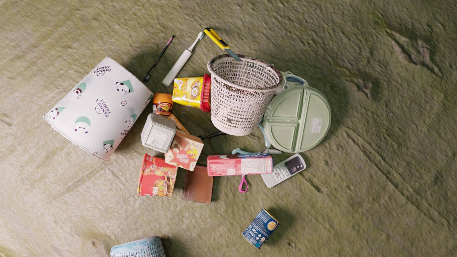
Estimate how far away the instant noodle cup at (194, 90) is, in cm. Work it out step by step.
Edge pixels: (172, 94), (210, 94)
Actual size ≈ 12.3 cm
Size in pixels = 210 - 172 = 38 px
Focal length ≈ 330 px
Depth = focal length · actual size / size in pixels = 330 · 12.3 / 38 = 106.8 cm
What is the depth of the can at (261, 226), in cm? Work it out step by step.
Edge pixels: (271, 215), (249, 242)
Actual size ≈ 11.3 cm
Size in pixels = √((271 - 249)² + (242 - 215)²) = 35 px
Depth = focal length · actual size / size in pixels = 330 · 11.3 / 35 = 106.5 cm
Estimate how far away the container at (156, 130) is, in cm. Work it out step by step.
Edge pixels: (164, 117), (152, 149)
Actual size ≈ 10.3 cm
Size in pixels = √((164 - 152)² + (149 - 117)²) = 34 px
Depth = focal length · actual size / size in pixels = 330 · 10.3 / 34 = 100.0 cm
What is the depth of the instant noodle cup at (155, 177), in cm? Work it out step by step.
Edge pixels: (147, 153), (147, 195)
Actual size ≈ 13.4 cm
Size in pixels = 195 - 153 = 42 px
Depth = focal length · actual size / size in pixels = 330 · 13.4 / 42 = 105.3 cm
